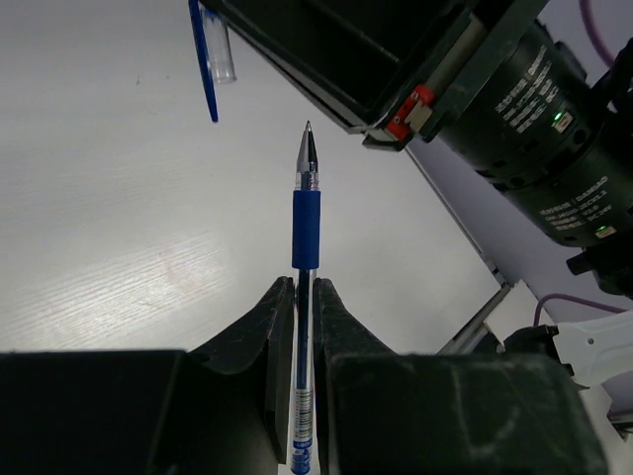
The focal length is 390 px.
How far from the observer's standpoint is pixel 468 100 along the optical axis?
0.134 meters

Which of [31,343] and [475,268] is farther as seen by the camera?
[475,268]

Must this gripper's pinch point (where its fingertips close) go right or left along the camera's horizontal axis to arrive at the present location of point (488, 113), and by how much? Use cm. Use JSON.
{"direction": "right", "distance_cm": 7.3}

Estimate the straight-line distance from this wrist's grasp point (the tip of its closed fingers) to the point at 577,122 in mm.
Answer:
127

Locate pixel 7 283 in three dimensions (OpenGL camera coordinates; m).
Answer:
(-0.259, -0.034, -0.318)

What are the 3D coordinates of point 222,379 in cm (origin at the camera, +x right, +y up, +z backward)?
(-1.1, -1.5, -4.3)

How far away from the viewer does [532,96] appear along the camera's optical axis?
0.147 m

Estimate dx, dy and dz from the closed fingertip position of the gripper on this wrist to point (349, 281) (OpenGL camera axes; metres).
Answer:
(0.046, -0.035, -0.372)

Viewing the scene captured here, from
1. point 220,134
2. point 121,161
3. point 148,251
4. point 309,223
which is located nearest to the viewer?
point 309,223

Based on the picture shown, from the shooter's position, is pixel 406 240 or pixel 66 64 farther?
pixel 406 240

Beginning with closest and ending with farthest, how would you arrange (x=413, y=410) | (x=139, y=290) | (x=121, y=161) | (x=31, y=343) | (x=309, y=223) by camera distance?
(x=413, y=410), (x=309, y=223), (x=31, y=343), (x=139, y=290), (x=121, y=161)

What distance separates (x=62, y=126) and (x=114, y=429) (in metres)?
0.484

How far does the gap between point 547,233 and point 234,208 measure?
1.186 feet

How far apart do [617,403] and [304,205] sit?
2.770 ft

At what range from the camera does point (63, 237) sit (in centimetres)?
35.8

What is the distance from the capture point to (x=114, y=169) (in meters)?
0.420

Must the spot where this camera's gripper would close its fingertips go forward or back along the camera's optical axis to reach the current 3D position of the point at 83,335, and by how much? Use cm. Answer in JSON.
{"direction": "forward", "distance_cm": 17.9}

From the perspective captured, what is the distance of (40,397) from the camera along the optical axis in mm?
32

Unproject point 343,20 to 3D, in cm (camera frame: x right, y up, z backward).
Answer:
(0.9, 8.1, -14.0)

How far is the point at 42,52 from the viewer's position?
445 mm

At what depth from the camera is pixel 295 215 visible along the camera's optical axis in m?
0.144

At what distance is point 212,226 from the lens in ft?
1.477

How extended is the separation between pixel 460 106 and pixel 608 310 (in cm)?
73.1

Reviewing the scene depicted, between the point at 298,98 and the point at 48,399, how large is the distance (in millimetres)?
689

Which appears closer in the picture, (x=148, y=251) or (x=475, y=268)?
(x=148, y=251)

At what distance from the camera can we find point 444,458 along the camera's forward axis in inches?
1.14

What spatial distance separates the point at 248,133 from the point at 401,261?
0.978 feet
